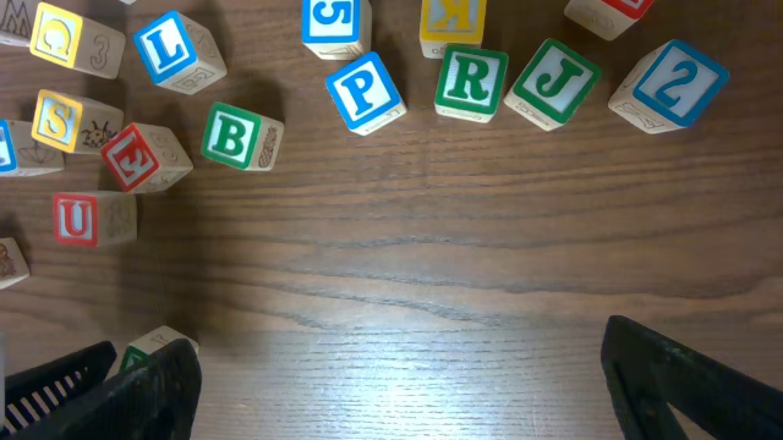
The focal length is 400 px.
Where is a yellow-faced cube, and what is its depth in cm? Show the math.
Pixel: (77, 122)
Endpoints: (71, 152), (82, 98)
Span in the image = sqrt((82 - 71)^2 + (152 - 98)^2) = 55 px
Physical span ≈ 3.2 cm
Depth = focal length * physical span / span in the image = 400 * 3.2 / 55 = 23.3 cm
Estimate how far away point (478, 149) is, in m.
0.221
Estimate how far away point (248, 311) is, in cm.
25.4
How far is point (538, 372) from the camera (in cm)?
22.9
